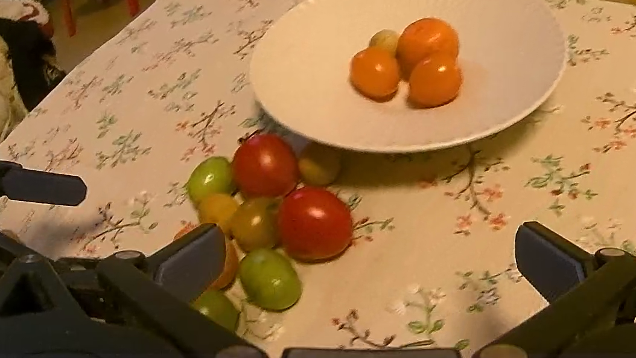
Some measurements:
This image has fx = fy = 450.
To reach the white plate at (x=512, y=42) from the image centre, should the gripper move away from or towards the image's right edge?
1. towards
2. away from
1
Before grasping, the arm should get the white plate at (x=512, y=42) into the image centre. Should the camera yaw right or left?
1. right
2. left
1
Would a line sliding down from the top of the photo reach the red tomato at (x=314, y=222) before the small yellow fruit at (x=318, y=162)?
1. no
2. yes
1
